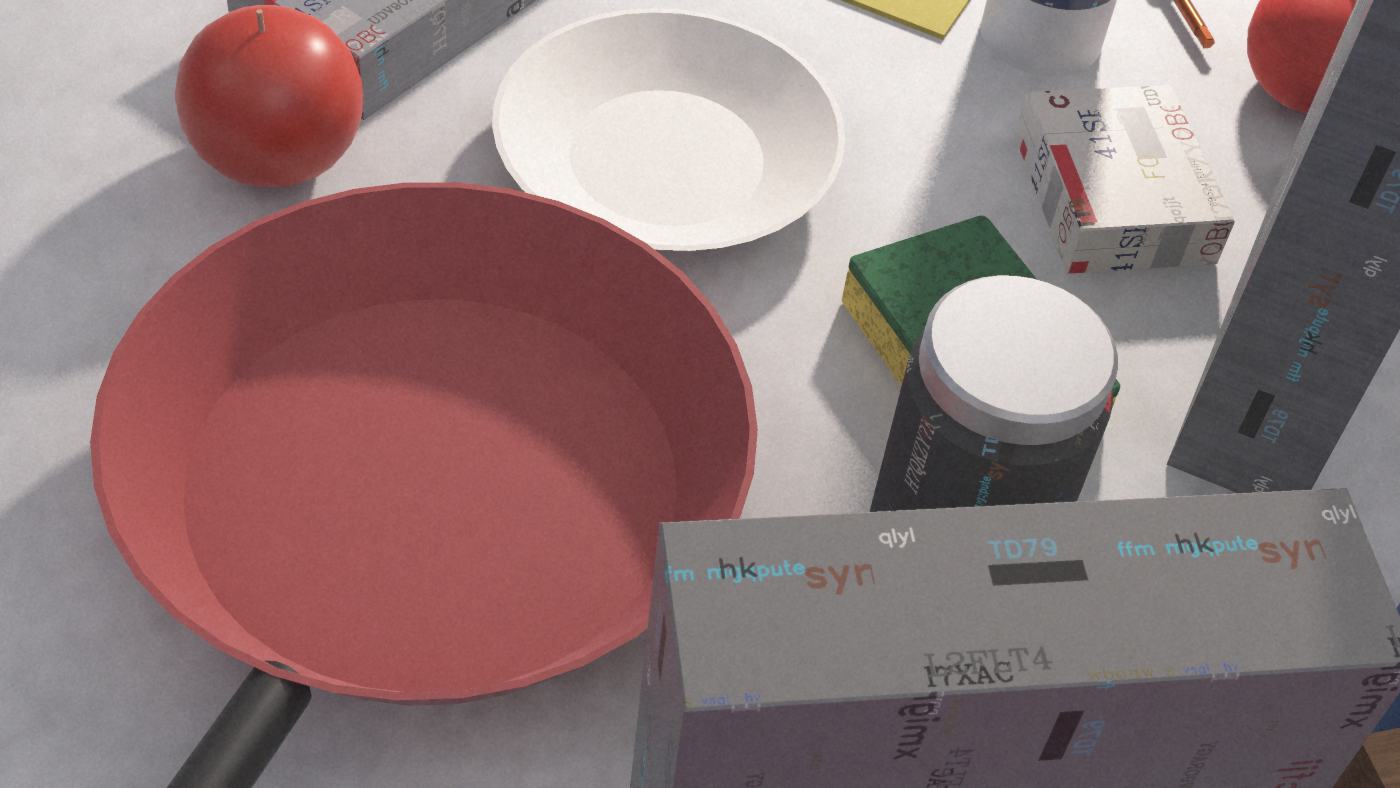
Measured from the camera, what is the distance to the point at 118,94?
85.2cm

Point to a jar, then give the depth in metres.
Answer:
(999, 400), 0.604 metres

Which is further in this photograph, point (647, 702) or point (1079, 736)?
point (647, 702)

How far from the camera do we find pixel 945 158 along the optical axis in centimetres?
87.0

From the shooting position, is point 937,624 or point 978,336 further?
point 978,336

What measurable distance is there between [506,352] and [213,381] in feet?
0.38

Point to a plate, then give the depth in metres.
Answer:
(670, 127), 0.862 metres

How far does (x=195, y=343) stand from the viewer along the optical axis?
2.404 ft

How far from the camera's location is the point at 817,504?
739 millimetres

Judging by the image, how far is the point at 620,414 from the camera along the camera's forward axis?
754mm

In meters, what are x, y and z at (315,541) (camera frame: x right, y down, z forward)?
(-0.142, 0.055, 0.704)

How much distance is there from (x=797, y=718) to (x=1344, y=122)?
27.8 centimetres

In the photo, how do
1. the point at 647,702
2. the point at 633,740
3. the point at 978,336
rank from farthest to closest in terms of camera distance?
the point at 633,740
the point at 978,336
the point at 647,702

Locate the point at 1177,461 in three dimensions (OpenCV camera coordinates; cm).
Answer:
(19.1, 2.7, 76.0)

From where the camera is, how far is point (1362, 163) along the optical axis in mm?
626

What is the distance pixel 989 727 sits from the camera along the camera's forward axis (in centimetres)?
52.0

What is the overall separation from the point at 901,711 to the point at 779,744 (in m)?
0.03

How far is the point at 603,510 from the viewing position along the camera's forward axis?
2.374ft

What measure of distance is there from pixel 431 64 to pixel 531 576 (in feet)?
0.93
